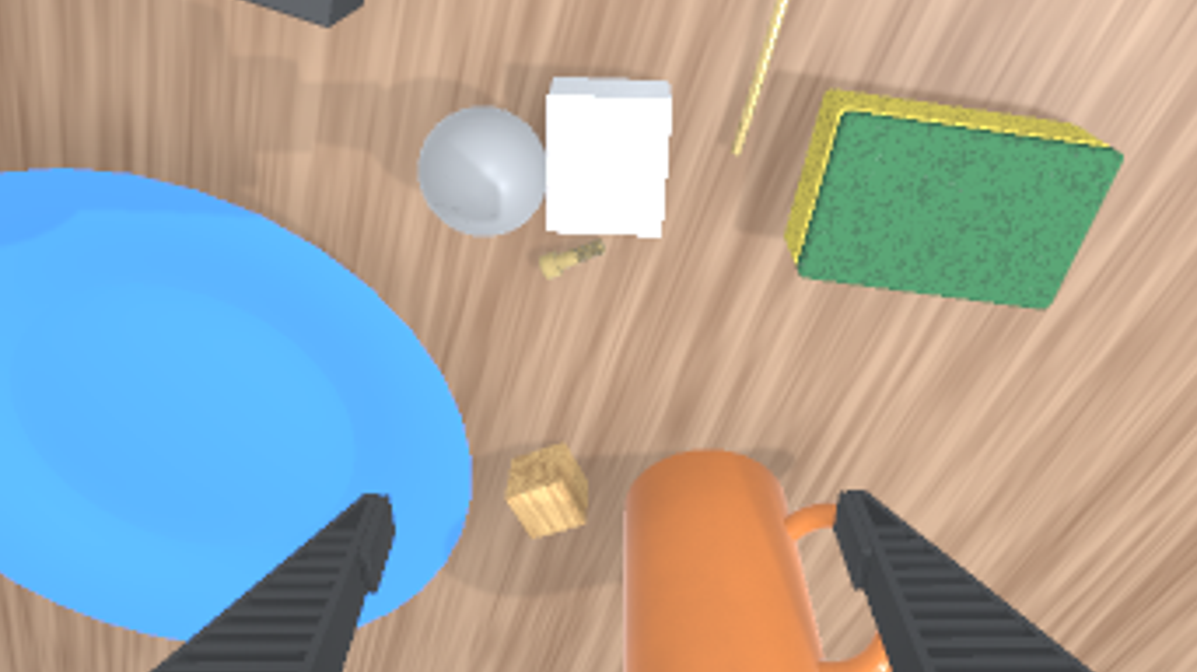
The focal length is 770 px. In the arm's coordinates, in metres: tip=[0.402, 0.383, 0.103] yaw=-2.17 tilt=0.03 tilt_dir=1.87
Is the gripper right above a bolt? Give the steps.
Bolt: pixel (572, 257)
Where the gripper would land: (618, 230)
Error right in the image ≈ -0.016 m
Error up in the image ≈ -0.018 m
Image right, in the arm's axes = (cos(yaw), sin(yaw)) = (cos(-2.17), sin(-2.17)) = (-0.564, -0.826)
Image up, in the arm's axes = (-sin(yaw), cos(yaw)) = (0.826, -0.564)
Move = error right × image right + error up × image up = -0.016 × (-0.564, -0.826) + (-0.018) × (0.826, -0.564) = (-0.006, 0.023) m
Target = tip + move = (0.402, 0.383) + (-0.006, 0.023) = (0.396, 0.406) m
Distance to move = √((-0.006)² + 0.023²) = 0.024 m
Lined up (within 0.02 m)? 0.024 ≥ 0.02, so no
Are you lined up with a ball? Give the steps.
Ball: pixel (484, 169)
Where the gripper would land: (618, 230)
Error right in the image ≈ -0.039 m
Error up in the image ≈ 0.028 m
Image right, in the arm's axes = (cos(yaw), sin(yaw)) = (cos(-2.17), sin(-2.17)) = (-0.564, -0.826)
Image up, in the arm's axes = (-sin(yaw), cos(yaw)) = (0.826, -0.564)
Move = error right × image right + error up × image up = -0.039 × (-0.564, -0.826) + 0.028 × (0.826, -0.564) = (0.045, 0.016) m
Target = tip + move = (0.402, 0.383) + (0.045, 0.016) = (0.447, 0.399) m
Distance to move = √(0.045² + 0.016²) = 0.048 m
Lined up (within 0.02 m)? 0.048 ≥ 0.02, so no
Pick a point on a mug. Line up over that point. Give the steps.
Mug: pixel (726, 582)
Where the gripper would land: (618, 230)
Error right in the image ≈ 0.039 m
Error up in the image ≈ -0.115 m
Image right, in the arm's axes = (cos(yaw), sin(yaw)) = (cos(-2.17), sin(-2.17)) = (-0.564, -0.826)
Image up, in the arm's axes = (-sin(yaw), cos(yaw)) = (0.826, -0.564)
Move = error right × image right + error up × image up = 0.039 × (-0.564, -0.826) + (-0.115) × (0.826, -0.564) = (-0.117, 0.033) m
Target = tip + move = (0.402, 0.383) + (-0.117, 0.033) = (0.285, 0.416) m
Distance to move = √((-0.117)² + 0.033²) = 0.122 m
Already lined up (within 0.02 m)? 0.122 ≥ 0.02, so no
